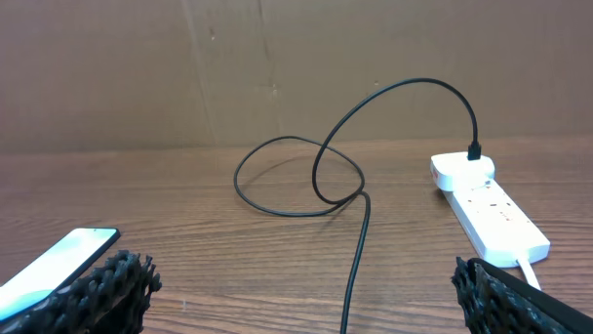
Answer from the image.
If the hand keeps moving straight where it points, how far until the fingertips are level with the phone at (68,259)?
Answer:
8.7 inches
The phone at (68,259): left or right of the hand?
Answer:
left
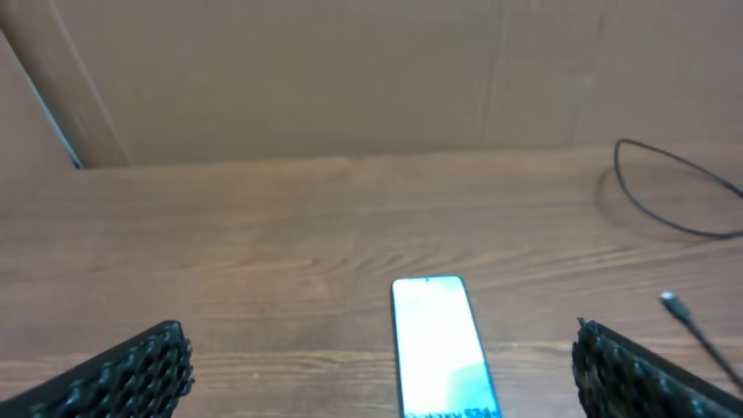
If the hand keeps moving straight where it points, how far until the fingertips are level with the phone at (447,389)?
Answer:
5.4 inches
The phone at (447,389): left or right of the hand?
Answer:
right
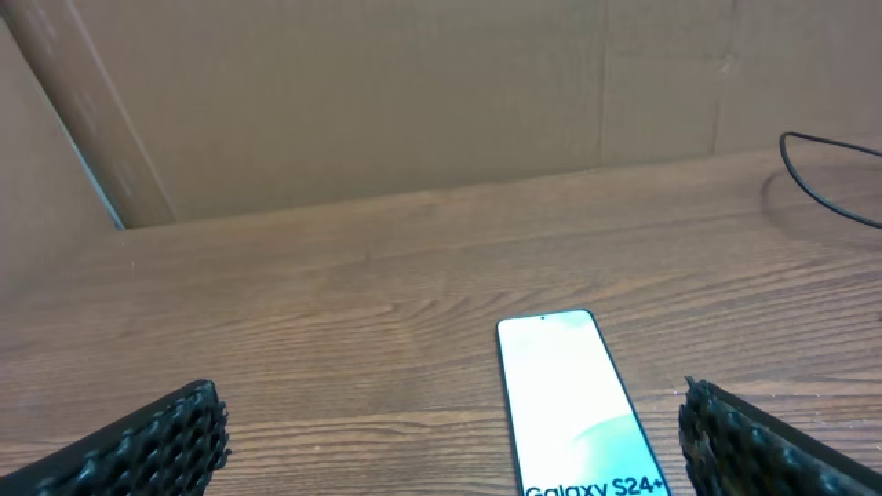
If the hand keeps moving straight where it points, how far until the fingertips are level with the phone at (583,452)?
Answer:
4.1 inches
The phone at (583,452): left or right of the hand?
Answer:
right
